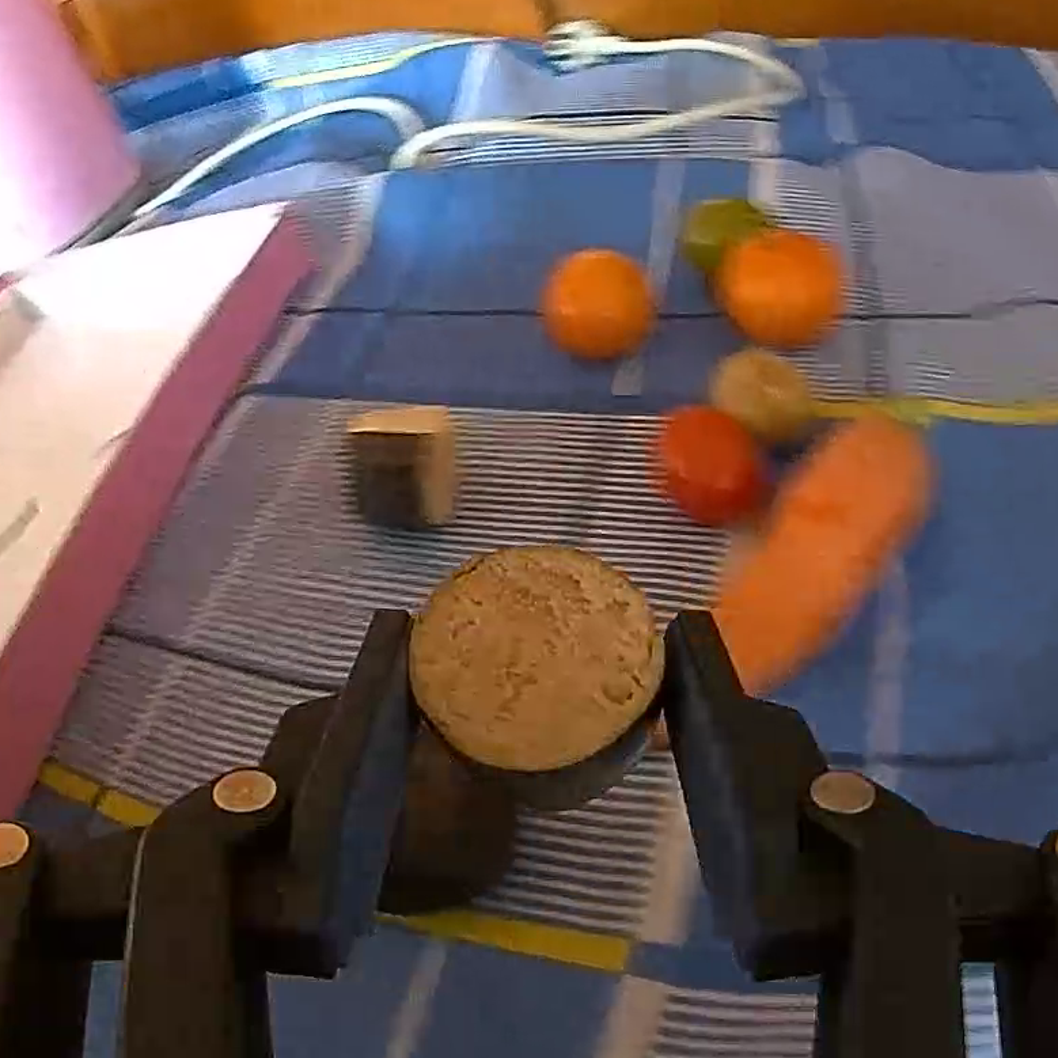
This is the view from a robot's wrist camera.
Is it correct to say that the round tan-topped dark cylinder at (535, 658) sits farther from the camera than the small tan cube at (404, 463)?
no
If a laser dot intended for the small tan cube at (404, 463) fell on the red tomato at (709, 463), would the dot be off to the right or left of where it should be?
right
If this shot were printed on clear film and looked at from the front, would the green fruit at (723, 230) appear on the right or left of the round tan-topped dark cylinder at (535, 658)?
right
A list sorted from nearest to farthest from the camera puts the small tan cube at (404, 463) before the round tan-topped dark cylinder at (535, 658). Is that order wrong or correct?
wrong
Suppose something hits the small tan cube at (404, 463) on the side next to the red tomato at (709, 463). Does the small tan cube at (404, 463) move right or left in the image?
left
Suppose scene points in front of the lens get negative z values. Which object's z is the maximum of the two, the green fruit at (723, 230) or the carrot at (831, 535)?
the carrot
